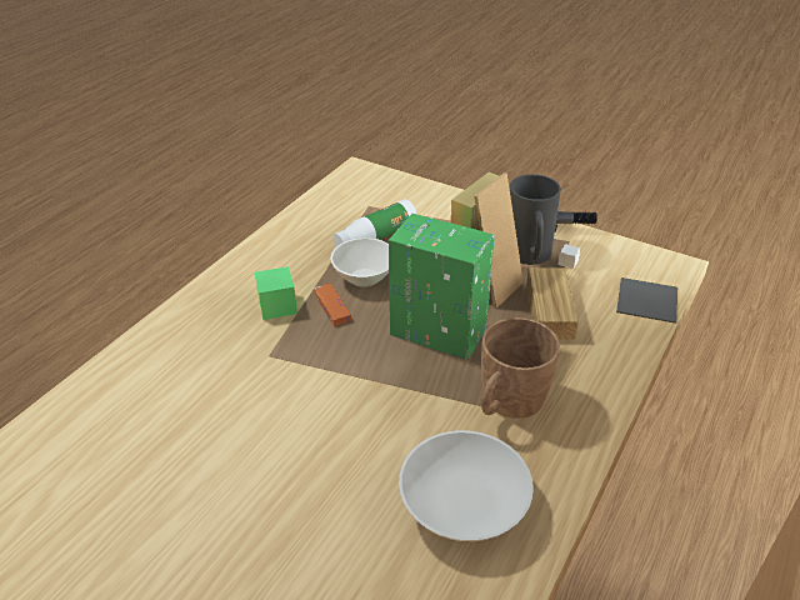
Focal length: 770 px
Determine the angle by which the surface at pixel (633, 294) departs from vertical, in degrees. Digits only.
90
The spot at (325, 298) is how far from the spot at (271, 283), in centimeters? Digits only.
7.9
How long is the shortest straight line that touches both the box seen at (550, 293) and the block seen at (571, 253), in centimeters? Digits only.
4.4
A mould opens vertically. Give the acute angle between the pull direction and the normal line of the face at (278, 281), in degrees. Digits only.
0
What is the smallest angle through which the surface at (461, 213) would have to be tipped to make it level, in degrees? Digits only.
90
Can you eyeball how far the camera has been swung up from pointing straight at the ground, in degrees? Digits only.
51
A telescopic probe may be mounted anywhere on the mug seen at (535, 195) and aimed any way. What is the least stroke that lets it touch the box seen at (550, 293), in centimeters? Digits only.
1.8
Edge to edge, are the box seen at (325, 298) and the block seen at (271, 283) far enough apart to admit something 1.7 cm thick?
Yes
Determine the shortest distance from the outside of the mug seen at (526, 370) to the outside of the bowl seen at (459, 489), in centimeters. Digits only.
2.9
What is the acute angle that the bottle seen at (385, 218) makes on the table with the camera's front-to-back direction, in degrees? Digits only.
52
